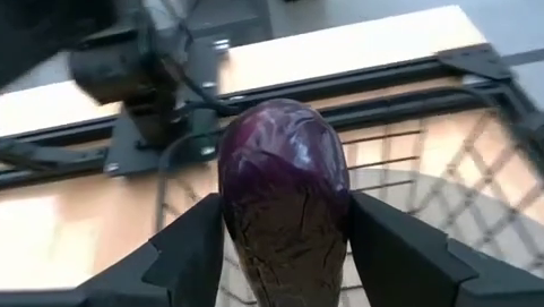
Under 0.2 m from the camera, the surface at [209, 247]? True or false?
true
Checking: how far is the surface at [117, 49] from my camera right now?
300 mm
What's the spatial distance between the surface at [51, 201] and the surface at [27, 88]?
257 mm
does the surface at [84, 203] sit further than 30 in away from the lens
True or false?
false
